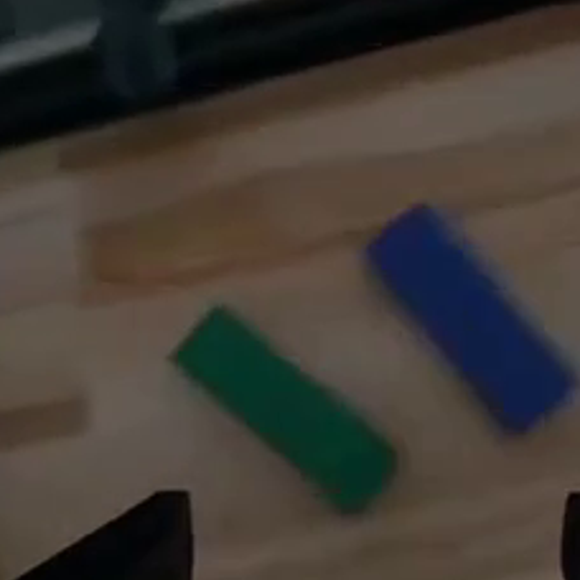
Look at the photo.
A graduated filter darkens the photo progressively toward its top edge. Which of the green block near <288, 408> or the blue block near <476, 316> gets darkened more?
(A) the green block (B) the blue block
B
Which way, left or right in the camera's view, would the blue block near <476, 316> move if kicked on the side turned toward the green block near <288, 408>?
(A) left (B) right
B
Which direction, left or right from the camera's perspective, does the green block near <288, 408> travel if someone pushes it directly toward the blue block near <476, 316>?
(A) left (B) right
B
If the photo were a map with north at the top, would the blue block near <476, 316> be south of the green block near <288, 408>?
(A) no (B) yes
A
